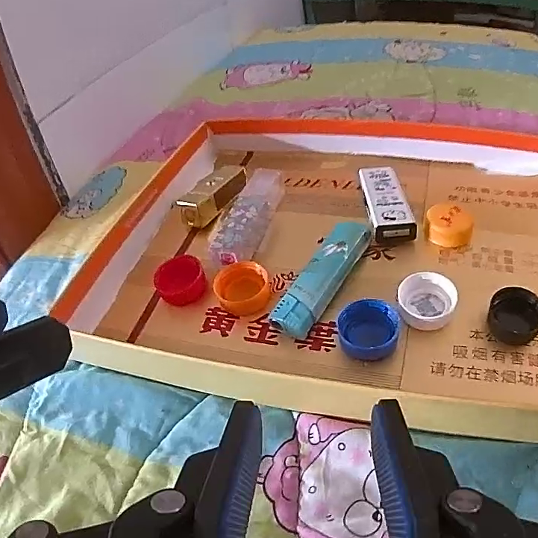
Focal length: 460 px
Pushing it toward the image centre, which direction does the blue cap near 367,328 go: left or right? left
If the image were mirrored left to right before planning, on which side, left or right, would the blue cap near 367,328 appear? left
